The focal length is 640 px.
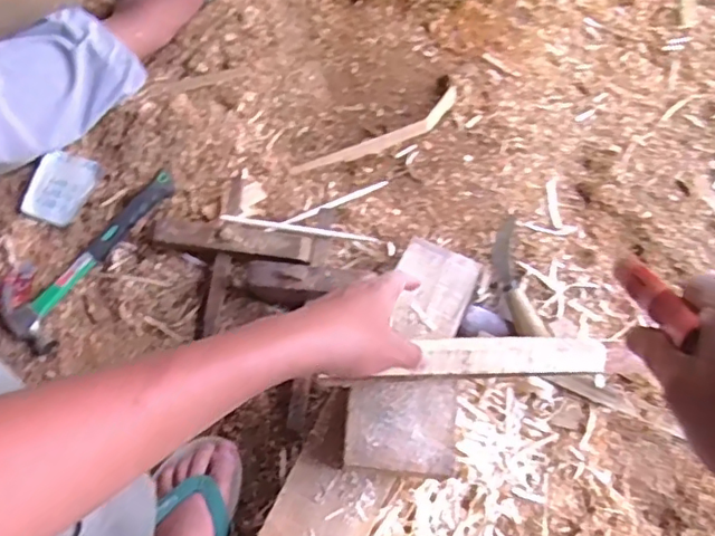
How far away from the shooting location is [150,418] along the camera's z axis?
35.9 cm

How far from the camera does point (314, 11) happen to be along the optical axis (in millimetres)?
975

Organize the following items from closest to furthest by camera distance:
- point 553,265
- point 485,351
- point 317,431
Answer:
point 485,351 → point 317,431 → point 553,265

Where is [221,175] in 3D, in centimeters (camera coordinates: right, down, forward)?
(-17.8, -12.1, 84.6)

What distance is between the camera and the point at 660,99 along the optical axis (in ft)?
2.92

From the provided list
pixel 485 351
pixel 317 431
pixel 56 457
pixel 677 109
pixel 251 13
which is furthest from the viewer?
pixel 251 13

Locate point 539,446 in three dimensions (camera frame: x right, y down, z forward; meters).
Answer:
(0.193, 0.190, 0.687)

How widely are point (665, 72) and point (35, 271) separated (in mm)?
883

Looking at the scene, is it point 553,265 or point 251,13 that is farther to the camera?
point 251,13

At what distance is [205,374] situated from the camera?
0.38 meters

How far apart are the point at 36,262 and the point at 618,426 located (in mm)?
712

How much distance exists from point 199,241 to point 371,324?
1.258 ft

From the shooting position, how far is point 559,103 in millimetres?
892

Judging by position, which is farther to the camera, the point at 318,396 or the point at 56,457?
the point at 318,396

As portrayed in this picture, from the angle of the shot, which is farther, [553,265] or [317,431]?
[553,265]

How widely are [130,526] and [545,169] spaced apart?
2.092ft

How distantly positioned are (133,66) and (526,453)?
70.8 cm

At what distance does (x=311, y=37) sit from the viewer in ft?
3.14

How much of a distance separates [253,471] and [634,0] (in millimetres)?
828

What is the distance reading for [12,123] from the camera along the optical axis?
799 millimetres

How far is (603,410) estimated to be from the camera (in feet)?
2.29

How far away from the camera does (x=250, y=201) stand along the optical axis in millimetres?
835

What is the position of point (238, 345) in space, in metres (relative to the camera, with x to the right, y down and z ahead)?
(-0.072, 0.047, 0.391)
